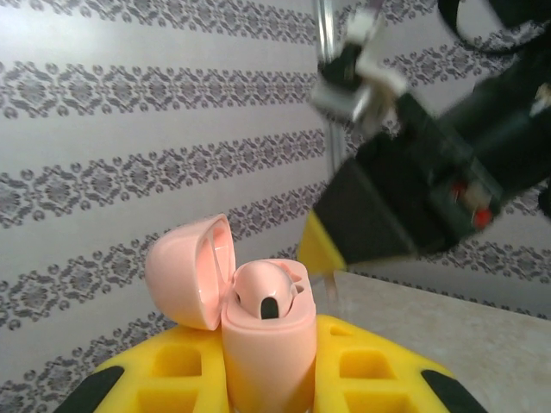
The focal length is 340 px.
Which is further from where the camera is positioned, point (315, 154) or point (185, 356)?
point (315, 154)

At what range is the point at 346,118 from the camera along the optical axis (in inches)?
7.88

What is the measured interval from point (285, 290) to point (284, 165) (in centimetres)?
72.4

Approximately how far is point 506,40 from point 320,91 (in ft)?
1.890

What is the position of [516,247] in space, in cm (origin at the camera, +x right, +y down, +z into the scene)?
(47.3, 7.9, 66.5)

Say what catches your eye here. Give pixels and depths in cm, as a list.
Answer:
- lid (190, 273): 6.6 cm
- pink case (268, 353): 6.3 cm

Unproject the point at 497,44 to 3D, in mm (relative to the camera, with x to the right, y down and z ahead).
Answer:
(387, -283, 594)

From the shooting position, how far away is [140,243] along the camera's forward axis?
0.556 m

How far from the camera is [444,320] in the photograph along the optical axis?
0.634 metres

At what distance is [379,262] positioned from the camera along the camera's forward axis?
0.160 m

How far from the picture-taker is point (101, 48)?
0.494m

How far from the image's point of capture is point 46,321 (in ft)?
1.523

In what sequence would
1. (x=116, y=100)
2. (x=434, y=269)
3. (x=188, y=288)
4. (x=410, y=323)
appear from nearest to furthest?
(x=188, y=288)
(x=116, y=100)
(x=410, y=323)
(x=434, y=269)

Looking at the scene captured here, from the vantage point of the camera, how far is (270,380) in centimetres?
6.4

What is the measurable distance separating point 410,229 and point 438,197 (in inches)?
0.85

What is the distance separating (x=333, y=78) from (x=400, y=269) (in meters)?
0.752

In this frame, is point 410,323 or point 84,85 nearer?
point 84,85

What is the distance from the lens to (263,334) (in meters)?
0.062
